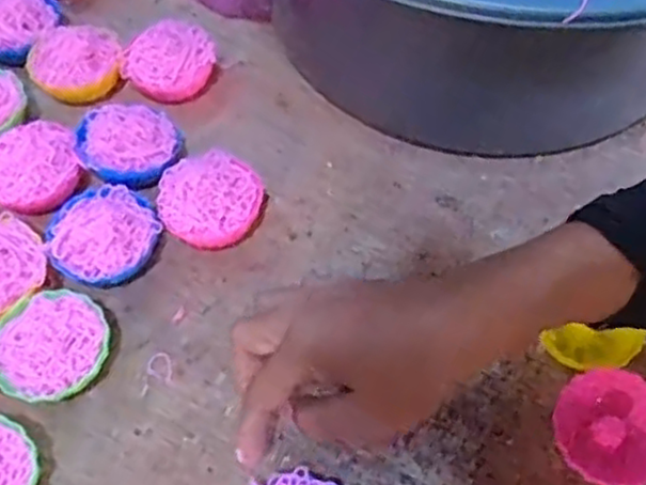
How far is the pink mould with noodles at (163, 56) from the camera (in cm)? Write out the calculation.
Opposite edges: (121, 62), (217, 62)
Physical span ≈ 6.8 cm
Span in pixels = 217 − 121 = 96 px
Focal length ≈ 750 px
Distance from the camera = focal length × physical span / span in pixels = 750 × 6.8 / 96 = 53.1 cm
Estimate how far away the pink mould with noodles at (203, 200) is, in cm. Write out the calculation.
Opposite edges: (155, 200), (265, 200)
Physical span ≈ 6.9 cm
Span in pixels = 265 − 155 = 110 px
Distance from the camera = focal length × physical span / span in pixels = 750 × 6.9 / 110 = 47.0 cm
